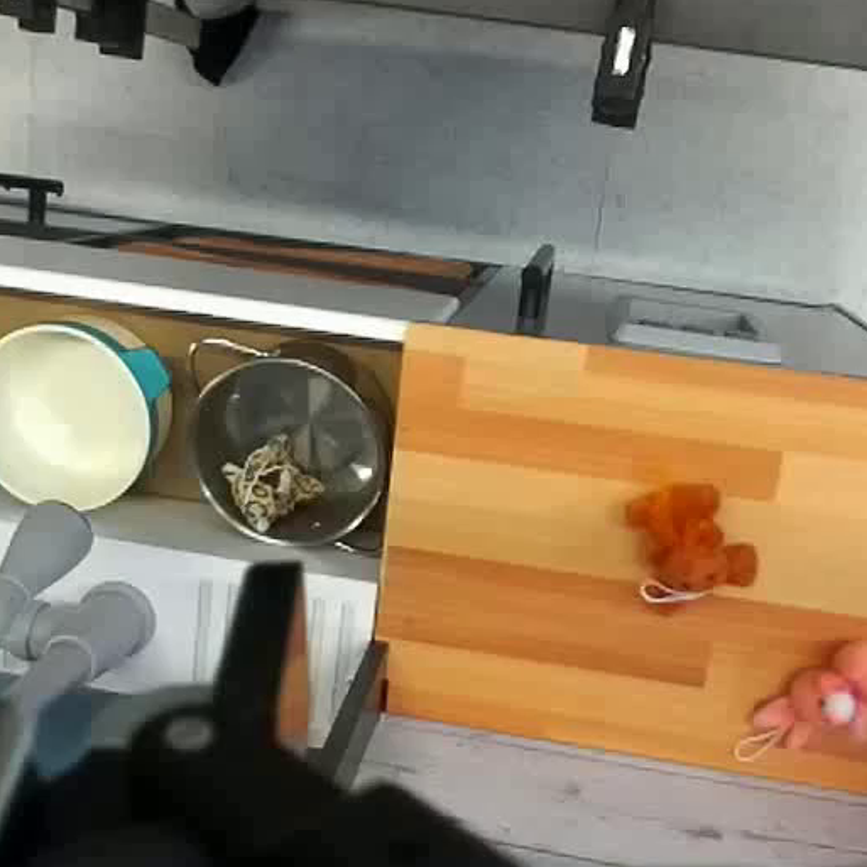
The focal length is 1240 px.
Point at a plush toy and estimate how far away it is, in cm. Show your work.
Position in the image: (693, 560)
Endpoints: (677, 485), (703, 594)
Size in pixels = √((703 - 677)² + (594 - 485)²) = 112 px
Physical size ≈ 6.5 cm
Depth = focal length · physical size / size in pixels = 1240 · 6.5 / 112 = 72.0 cm
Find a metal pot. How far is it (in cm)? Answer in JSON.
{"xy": [288, 394], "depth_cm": 84.5}
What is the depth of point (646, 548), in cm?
73.2
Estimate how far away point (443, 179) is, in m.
1.270
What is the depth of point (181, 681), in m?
0.802
